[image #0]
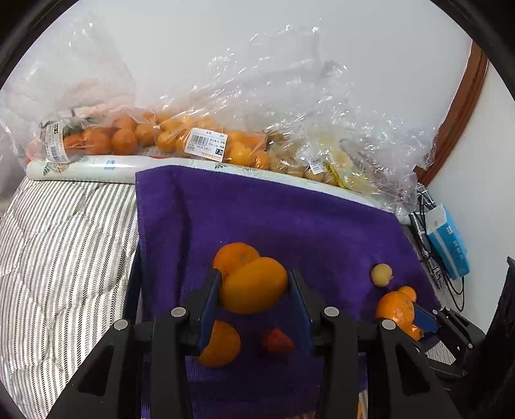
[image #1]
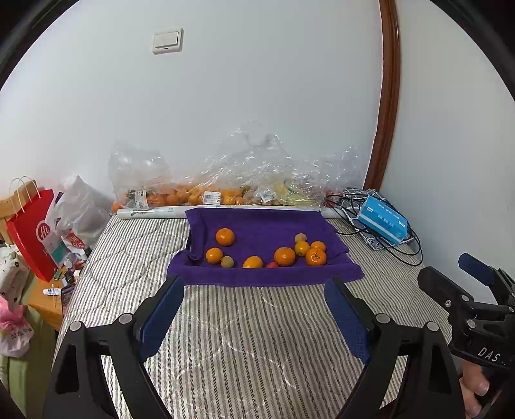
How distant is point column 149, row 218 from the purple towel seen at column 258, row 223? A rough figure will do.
Approximately 30 centimeters
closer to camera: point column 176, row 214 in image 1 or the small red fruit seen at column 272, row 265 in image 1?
The small red fruit seen at column 272, row 265 in image 1
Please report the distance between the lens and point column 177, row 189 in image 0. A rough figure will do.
Approximately 18 centimeters
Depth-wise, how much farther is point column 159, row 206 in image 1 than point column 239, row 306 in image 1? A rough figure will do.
Approximately 18 centimeters
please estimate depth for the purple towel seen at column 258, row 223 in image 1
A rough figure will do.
Approximately 51 centimeters
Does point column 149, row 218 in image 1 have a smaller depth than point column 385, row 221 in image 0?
No
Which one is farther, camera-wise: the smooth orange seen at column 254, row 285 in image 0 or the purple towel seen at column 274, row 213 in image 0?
The purple towel
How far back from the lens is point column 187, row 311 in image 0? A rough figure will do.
Approximately 8 centimeters
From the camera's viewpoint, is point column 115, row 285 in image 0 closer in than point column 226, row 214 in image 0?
Yes
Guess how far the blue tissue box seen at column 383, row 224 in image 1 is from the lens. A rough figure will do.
Approximately 48 centimeters
